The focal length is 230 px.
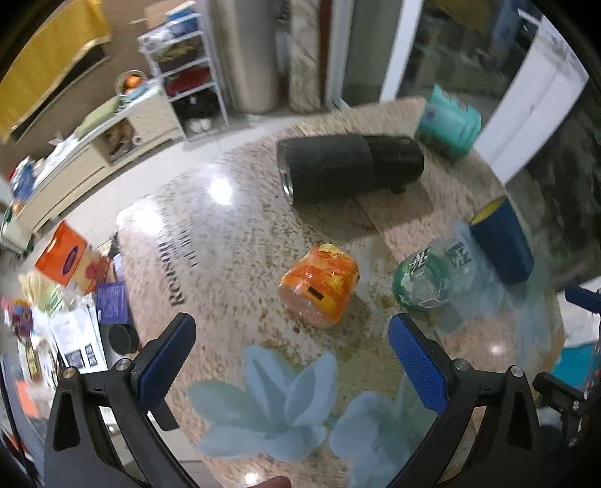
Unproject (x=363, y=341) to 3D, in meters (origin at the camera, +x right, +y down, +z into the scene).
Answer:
(0.074, 0.099, 0.230)

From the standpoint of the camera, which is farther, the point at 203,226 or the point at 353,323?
the point at 203,226

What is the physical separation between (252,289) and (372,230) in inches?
6.30

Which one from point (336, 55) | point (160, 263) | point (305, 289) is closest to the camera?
point (305, 289)

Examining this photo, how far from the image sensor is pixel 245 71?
1046mm

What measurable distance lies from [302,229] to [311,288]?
0.105 m

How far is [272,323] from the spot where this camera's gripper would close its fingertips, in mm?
119

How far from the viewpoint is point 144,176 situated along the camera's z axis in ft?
4.048

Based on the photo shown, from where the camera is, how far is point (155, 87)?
37.53 inches

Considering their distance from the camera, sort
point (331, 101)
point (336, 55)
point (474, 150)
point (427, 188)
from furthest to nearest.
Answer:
point (331, 101) > point (336, 55) > point (474, 150) > point (427, 188)

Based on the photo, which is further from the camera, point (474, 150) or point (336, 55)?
point (336, 55)

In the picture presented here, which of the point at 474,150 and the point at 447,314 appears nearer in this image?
the point at 447,314

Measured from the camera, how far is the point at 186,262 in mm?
262

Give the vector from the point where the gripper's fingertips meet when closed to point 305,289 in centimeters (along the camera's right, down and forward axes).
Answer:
(0.8, -0.3, 5.4)

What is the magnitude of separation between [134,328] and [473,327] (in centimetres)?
73.8

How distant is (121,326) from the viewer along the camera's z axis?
46.8cm

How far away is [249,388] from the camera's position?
21.3 centimetres

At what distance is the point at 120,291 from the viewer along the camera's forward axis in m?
0.494

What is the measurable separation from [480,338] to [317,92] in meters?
1.541

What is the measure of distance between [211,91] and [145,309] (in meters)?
1.483

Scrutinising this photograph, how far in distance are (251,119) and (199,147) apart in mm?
402

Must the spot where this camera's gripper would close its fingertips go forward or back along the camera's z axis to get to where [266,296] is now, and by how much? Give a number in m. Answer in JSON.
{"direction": "forward", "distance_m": 0.117}

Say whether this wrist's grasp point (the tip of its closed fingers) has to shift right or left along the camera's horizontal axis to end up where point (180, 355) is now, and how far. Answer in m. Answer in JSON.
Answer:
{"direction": "left", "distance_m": 0.053}

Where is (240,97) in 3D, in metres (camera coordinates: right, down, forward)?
(-0.367, -0.999, 1.247)

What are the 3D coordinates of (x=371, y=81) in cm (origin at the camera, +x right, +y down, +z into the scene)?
(51.7, -115.5, 121.4)

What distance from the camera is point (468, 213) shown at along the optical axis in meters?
0.283

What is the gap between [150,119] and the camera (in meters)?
1.076
